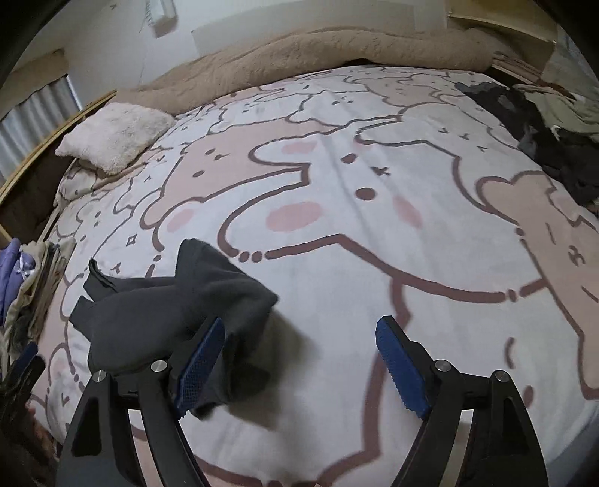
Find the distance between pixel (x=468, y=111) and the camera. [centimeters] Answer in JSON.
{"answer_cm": 37.4}

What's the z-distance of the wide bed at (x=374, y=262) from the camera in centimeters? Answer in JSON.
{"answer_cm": 19.7}

